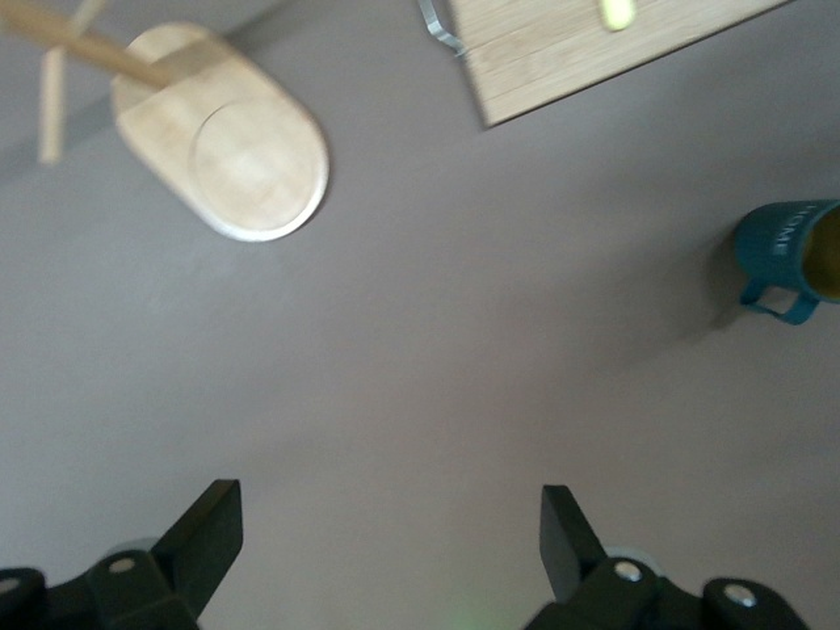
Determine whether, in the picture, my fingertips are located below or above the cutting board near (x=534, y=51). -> Below.
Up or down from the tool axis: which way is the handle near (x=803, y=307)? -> Up.
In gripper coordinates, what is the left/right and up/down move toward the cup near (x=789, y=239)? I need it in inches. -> Right 12.0 inches; up 4.2 inches.
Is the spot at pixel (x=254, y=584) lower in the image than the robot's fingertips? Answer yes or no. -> Yes.
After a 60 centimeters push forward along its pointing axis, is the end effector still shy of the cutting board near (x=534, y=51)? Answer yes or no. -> No.
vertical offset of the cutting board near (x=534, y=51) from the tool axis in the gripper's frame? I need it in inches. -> Up 10.7 inches.
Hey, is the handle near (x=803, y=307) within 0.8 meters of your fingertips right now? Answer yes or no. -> Yes.
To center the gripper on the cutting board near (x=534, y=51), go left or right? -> Right.
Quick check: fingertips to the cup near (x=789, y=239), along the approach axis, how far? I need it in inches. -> About 9.9 inches.
